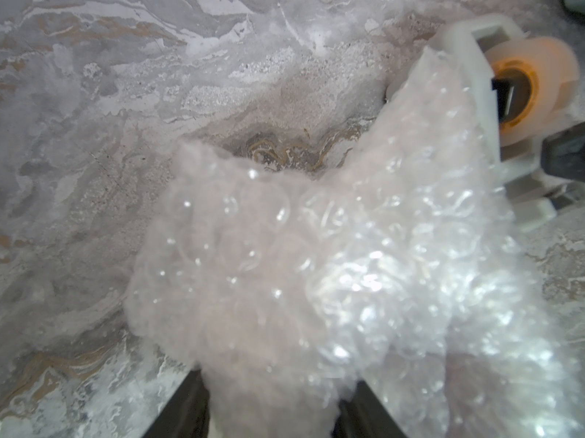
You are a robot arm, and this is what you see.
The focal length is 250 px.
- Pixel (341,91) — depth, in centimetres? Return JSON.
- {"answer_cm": 17.1}
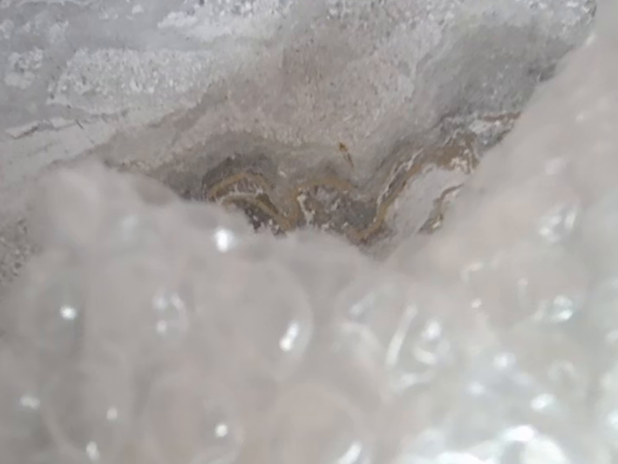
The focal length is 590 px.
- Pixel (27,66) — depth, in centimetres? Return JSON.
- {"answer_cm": 15.4}
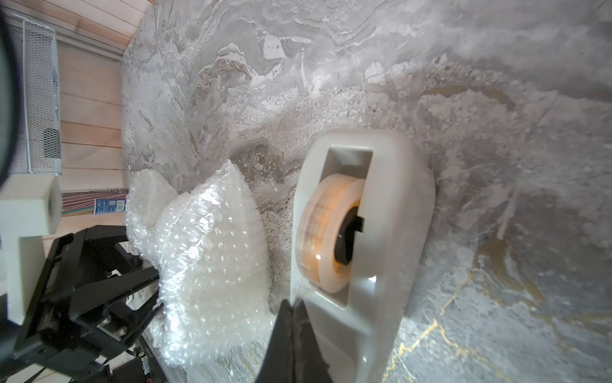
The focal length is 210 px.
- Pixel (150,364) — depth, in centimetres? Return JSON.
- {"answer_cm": 47.8}
